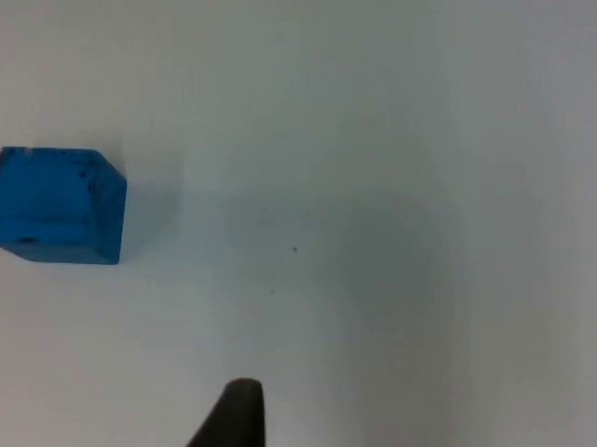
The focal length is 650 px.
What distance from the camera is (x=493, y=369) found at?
0.339m

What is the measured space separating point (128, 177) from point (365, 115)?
5.57 inches

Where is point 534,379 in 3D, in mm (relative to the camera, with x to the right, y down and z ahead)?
(122, 81, 337)

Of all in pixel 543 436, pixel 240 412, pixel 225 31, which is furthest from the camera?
pixel 225 31

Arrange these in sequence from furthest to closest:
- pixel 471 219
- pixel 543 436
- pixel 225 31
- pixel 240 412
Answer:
pixel 225 31, pixel 471 219, pixel 543 436, pixel 240 412

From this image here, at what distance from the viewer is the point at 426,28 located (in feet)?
1.296

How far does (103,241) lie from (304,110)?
13.7 centimetres

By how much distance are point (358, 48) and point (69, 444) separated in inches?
10.81

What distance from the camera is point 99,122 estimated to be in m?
0.385

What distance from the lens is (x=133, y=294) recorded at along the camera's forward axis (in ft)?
1.169

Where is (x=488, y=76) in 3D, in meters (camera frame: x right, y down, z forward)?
(0.110, -0.086, 0.385)

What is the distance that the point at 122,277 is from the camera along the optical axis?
1.179 ft

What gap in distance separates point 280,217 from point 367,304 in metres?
0.069

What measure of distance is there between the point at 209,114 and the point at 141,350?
142 mm

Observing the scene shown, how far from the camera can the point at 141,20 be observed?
403 millimetres

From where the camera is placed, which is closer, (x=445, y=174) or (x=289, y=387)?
(x=289, y=387)

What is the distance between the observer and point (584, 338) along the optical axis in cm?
34.2

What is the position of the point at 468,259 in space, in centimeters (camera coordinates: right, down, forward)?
(9.3, 2.0, 35.6)

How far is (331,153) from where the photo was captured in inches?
14.77

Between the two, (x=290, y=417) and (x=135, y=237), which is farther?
(x=135, y=237)

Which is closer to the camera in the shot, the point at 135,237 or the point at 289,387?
the point at 289,387

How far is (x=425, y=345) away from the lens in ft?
1.128

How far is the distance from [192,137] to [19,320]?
5.51 inches
